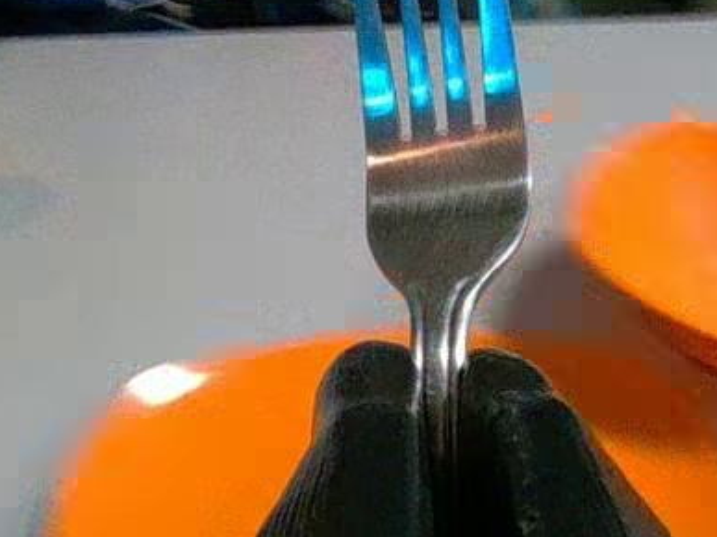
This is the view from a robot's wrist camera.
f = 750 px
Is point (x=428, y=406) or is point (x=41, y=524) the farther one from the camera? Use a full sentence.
Of point (x=428, y=406) and point (x=41, y=524), the one with the larger depth is point (x=41, y=524).
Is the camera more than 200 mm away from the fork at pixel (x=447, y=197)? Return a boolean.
False
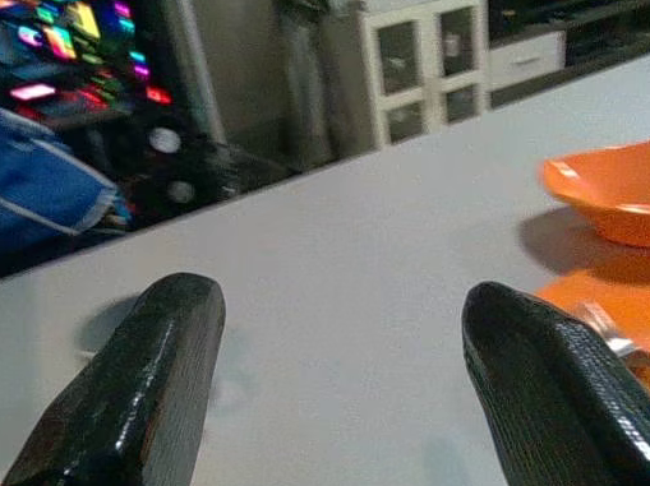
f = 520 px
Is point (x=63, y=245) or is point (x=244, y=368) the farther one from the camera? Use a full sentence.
Of point (x=63, y=245) and point (x=244, y=368), the one with the larger depth is point (x=63, y=245).
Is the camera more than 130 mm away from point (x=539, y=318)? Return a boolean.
False
